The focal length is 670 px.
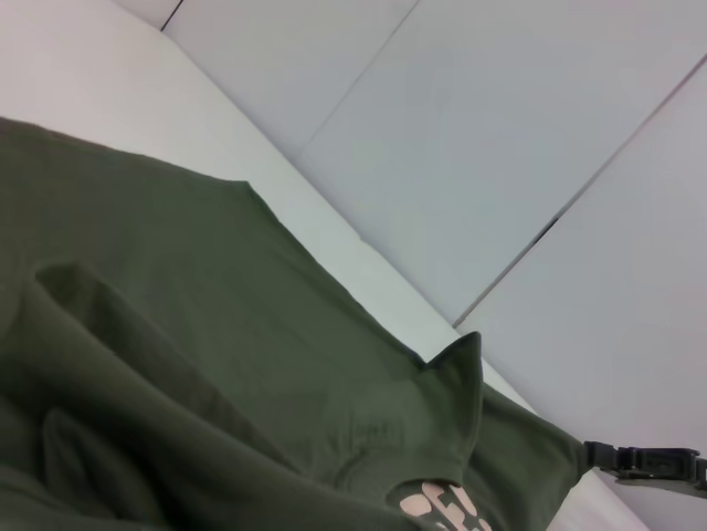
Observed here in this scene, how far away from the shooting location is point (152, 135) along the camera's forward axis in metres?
0.670

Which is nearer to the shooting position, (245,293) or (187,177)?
(245,293)

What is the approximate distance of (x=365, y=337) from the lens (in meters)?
0.585

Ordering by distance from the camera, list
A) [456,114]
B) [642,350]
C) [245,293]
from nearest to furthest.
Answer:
[245,293], [642,350], [456,114]

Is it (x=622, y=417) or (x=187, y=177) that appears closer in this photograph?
(x=187, y=177)

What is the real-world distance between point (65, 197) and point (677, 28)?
0.768m

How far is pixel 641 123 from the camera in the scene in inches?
33.60

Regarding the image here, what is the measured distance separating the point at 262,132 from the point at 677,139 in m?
0.629

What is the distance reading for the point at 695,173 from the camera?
0.819m

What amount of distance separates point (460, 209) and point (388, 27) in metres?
0.316

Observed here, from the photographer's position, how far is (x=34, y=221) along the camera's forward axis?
374 mm

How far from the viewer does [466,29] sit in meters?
0.982

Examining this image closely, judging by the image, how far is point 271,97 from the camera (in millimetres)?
1133

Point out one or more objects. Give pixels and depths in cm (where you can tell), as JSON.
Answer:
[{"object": "lettering", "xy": [442, 512]}, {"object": "shirt", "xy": [222, 333], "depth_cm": 42.2}]

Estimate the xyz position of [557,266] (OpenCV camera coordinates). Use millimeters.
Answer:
(276, -5, 886)

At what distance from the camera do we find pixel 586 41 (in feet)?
2.948

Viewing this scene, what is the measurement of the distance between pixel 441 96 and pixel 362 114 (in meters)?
0.128

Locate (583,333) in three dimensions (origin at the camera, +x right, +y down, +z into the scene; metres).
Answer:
(0.302, 0.081, 0.862)
